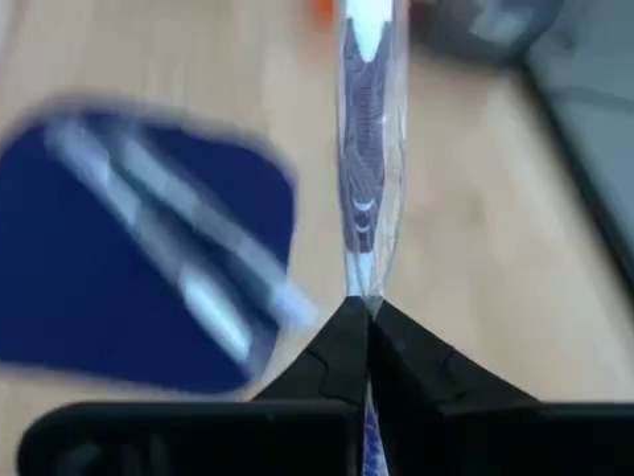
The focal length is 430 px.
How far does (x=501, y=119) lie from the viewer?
435 mm

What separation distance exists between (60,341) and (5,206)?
9.1cm

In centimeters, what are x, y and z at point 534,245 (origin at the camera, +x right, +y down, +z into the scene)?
(18.3, 0.6, 35.6)

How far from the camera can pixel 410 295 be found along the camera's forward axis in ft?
0.97

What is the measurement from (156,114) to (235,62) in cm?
9.3

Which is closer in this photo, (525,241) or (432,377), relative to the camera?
(432,377)

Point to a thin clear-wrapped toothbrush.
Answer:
(367, 146)

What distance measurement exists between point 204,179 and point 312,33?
0.21 metres

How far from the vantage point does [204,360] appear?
0.23 m

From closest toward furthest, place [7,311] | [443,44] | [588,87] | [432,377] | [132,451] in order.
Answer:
[132,451], [432,377], [7,311], [443,44], [588,87]

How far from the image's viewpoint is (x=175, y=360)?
0.756ft

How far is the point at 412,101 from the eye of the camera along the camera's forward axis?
40.8 centimetres

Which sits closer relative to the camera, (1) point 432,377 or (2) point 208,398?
(1) point 432,377

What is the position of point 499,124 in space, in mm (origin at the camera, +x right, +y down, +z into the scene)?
(185, -114, 430)

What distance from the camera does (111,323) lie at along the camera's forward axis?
0.23 m

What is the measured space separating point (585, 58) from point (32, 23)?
9.525 feet

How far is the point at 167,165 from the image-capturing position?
292 millimetres

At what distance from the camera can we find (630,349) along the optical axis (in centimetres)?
32.8
